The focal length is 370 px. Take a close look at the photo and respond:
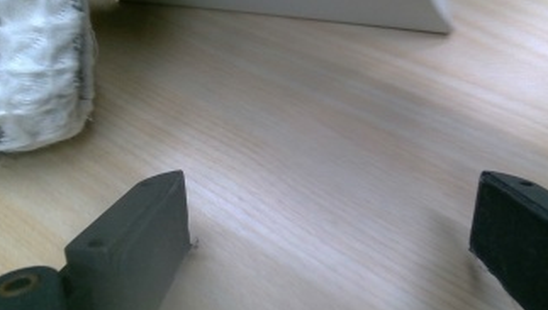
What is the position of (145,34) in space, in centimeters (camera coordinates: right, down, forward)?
(-5.1, -4.7, 15.0)

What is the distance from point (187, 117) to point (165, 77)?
0.02 meters

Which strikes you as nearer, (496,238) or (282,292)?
(496,238)

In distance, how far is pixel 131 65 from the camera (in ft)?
0.47

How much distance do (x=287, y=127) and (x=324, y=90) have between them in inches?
0.84

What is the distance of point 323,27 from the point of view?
15.1cm

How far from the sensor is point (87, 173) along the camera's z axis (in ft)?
0.39

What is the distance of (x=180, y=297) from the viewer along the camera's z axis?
10.0 centimetres

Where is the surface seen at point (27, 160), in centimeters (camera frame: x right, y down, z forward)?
(-7.9, 0.2, 12.2)

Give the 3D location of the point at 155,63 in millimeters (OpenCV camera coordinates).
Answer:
(-44, -34, 142)

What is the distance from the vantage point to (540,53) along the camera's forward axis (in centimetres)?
14.2

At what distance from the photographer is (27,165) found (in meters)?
0.12

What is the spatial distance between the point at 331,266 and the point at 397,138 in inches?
1.98

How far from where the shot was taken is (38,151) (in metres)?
0.12

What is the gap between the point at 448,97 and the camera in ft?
0.43

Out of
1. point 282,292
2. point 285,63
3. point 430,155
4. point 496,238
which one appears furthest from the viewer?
point 285,63

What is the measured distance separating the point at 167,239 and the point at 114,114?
0.227ft

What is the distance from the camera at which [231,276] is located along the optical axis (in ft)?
0.34

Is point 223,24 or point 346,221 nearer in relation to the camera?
point 346,221

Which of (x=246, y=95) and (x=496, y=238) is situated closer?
(x=496, y=238)

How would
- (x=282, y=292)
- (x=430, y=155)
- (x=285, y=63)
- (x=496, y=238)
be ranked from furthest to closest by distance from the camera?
(x=285, y=63) → (x=430, y=155) → (x=282, y=292) → (x=496, y=238)

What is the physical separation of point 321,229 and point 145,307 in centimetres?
5.5

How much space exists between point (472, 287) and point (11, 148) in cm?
13.9
